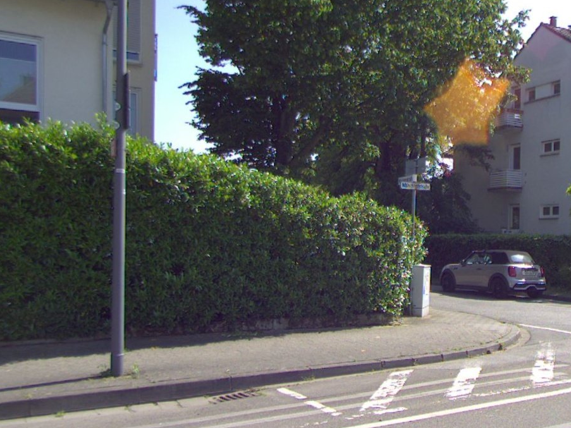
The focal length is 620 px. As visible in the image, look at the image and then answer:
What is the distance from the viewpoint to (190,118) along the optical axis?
22.9 m

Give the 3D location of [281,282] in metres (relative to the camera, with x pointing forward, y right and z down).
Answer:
(10.19, -0.04, 1.08)

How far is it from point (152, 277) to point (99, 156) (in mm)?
1768

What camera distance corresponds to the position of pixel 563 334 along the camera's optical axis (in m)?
9.98

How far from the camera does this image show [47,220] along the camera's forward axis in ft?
28.9

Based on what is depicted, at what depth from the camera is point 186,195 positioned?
9443mm

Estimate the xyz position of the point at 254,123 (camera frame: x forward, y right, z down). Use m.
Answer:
(19.43, -0.86, -2.62)

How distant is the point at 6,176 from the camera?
28.2 feet

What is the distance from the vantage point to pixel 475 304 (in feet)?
49.7

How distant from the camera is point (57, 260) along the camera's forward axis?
8862mm

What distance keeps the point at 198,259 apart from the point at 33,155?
2.54m

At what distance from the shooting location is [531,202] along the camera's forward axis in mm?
28785

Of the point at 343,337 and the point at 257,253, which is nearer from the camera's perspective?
the point at 343,337

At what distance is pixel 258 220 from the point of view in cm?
1000

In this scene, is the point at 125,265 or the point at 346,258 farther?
the point at 346,258

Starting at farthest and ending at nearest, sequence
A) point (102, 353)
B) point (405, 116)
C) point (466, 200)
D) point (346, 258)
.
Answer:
point (466, 200) → point (405, 116) → point (346, 258) → point (102, 353)

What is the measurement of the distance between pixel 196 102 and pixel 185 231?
10.1 metres

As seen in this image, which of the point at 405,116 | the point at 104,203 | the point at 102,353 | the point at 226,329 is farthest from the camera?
the point at 405,116

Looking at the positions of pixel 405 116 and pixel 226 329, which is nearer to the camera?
pixel 226 329

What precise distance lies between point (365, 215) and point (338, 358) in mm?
3665

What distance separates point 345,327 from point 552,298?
29.3 ft

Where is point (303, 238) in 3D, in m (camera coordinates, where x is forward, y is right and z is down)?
(10.28, 0.32, 0.39)

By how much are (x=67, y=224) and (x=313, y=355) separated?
3709mm
